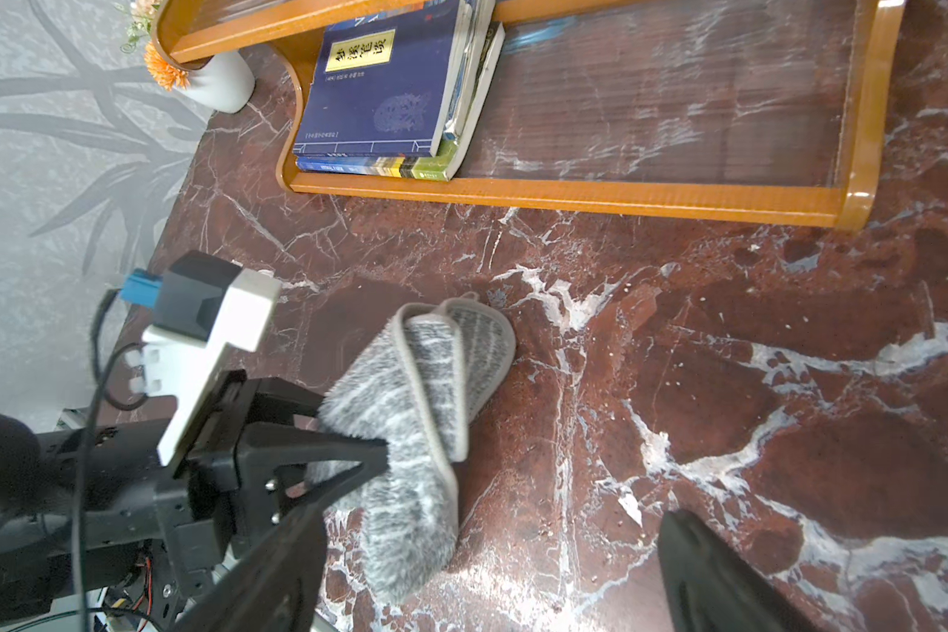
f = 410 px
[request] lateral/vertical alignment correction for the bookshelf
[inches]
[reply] Right: 5.7 inches, up: 2.8 inches.
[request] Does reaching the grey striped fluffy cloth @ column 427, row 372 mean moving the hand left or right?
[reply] Left.
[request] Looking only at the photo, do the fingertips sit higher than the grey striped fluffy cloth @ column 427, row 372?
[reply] No.
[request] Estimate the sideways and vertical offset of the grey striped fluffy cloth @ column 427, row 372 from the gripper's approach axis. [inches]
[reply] Left: 1.5 inches, down: 2.3 inches.
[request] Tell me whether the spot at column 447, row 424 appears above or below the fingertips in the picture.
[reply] Above.
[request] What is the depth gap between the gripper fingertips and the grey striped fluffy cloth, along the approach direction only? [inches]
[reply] Approx. 5.1 inches.
